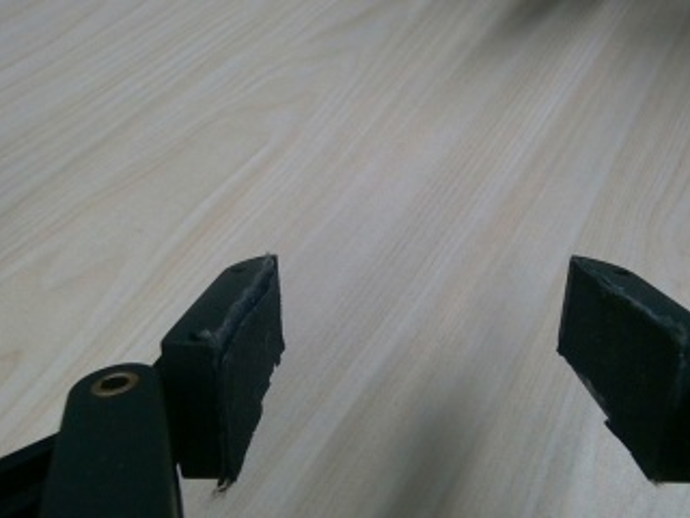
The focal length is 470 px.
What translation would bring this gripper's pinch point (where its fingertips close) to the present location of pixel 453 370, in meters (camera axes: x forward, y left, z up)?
(0.027, -0.014, -0.026)

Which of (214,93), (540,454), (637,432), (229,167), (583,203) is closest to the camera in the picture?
(637,432)

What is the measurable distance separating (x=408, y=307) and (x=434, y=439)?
41 millimetres

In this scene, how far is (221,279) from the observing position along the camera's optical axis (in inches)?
3.51

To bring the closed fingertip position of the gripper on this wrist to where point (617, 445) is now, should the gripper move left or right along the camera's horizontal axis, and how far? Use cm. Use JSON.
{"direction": "right", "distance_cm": 5.8}

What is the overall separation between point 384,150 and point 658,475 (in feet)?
0.480

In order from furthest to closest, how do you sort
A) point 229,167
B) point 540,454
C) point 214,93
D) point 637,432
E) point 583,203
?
1. point 214,93
2. point 229,167
3. point 583,203
4. point 540,454
5. point 637,432

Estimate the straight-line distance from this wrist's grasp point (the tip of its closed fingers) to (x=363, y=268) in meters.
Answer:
0.050

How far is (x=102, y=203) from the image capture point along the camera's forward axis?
0.184 m

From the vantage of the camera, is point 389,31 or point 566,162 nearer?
point 566,162

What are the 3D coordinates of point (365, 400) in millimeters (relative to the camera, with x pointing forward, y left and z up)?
(138, -6, -42)

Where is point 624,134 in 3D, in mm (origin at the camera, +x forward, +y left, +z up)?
(184, -115, 51)

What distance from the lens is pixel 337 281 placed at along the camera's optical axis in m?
0.159

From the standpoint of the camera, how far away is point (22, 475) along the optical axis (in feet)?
0.207

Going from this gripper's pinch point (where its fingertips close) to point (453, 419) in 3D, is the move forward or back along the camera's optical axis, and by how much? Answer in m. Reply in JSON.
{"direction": "forward", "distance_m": 0.020}

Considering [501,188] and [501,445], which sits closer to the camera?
[501,445]

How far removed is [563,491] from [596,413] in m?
0.024

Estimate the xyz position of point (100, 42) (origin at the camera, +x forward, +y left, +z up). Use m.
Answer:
(0.240, 0.120, 0.107)

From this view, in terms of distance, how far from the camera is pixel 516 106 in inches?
7.74

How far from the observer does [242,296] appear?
8.2 centimetres

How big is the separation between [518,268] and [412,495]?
80mm

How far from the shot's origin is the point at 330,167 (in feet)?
0.610

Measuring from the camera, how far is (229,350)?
72 millimetres

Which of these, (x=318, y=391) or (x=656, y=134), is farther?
(x=656, y=134)

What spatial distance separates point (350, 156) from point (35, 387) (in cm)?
13.1

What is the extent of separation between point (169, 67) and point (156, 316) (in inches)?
5.10

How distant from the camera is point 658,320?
0.226 ft
